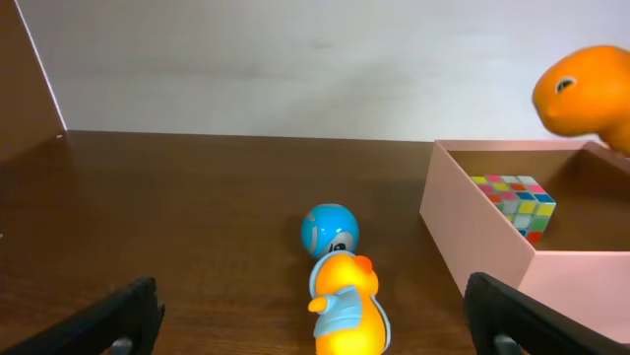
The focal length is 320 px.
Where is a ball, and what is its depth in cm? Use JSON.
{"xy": [329, 229], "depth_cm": 31.3}
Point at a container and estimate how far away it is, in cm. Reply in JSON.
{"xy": [472, 232], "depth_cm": 28.6}
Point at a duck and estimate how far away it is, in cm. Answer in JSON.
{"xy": [344, 307], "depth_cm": 23.3}
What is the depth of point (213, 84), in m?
0.599
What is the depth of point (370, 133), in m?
0.627
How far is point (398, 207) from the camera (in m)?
0.432
